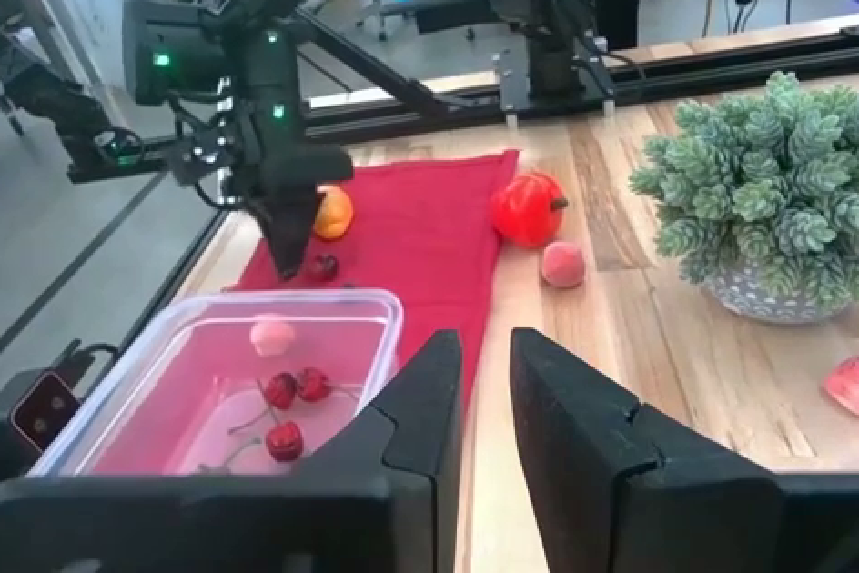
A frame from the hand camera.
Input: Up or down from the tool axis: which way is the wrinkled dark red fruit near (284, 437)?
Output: down
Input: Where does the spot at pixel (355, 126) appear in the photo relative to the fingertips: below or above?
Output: above
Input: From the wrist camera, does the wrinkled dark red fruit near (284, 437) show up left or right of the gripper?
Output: left
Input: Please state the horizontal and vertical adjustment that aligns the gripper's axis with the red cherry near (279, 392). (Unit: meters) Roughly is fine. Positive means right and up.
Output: -0.11, -0.17
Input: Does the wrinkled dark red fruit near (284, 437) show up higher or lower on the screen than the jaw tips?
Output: lower
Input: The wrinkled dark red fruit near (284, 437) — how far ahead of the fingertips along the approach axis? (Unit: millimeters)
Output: 189
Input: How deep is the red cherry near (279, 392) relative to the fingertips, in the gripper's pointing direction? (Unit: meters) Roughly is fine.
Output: 0.23
